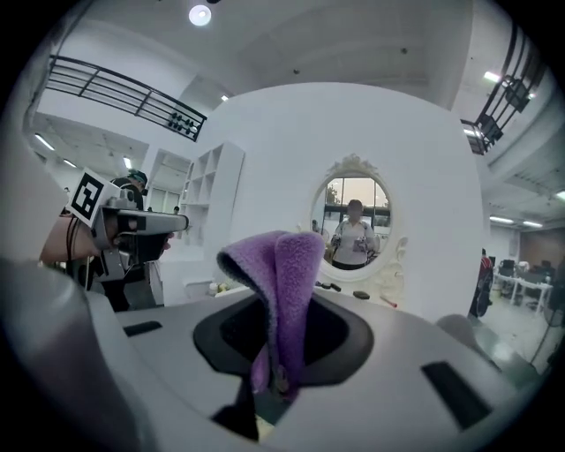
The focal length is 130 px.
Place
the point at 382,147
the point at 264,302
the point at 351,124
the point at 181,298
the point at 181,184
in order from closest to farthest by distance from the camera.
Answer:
the point at 264,302 → the point at 382,147 → the point at 351,124 → the point at 181,298 → the point at 181,184

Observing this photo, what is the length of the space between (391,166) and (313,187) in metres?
0.464

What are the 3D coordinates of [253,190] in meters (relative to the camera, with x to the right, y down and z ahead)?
(-0.279, -0.295, 1.141)

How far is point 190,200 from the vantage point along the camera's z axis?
147.3 centimetres

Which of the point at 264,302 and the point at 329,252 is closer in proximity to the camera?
the point at 264,302

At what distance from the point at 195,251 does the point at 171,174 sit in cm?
415.1

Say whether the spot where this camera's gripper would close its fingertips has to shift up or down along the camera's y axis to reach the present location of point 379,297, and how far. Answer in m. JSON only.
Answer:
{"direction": "down", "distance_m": 0.316}

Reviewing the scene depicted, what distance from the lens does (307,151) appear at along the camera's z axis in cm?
87.0

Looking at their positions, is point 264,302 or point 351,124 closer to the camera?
point 264,302

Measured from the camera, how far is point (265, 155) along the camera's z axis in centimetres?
111.6

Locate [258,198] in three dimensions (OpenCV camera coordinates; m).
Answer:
(-0.228, -0.214, 1.094)

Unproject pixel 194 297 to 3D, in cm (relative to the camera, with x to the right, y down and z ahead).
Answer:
(-79.3, 64.3, 94.7)

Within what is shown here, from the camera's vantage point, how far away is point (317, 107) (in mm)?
873

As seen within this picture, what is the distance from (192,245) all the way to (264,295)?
1.755 meters

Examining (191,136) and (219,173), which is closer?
(219,173)

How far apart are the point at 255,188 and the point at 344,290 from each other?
1.012m

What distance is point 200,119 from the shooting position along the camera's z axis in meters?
2.613

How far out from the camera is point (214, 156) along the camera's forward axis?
4.144 feet

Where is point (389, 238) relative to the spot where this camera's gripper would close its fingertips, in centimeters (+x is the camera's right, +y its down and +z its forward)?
(52.2, 2.2, 45.2)

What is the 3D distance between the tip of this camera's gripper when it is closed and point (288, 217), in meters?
0.801

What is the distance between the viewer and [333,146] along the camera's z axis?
2.512 feet

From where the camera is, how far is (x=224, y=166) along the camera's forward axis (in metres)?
1.152

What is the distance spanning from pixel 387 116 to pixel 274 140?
0.894 metres

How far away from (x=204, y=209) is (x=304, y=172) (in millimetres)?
1421

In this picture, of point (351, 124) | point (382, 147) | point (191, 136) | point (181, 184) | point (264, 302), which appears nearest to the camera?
point (264, 302)

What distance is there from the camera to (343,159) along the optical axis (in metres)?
0.694

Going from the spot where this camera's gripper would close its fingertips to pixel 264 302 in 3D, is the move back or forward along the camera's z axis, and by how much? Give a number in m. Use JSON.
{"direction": "back", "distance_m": 0.021}
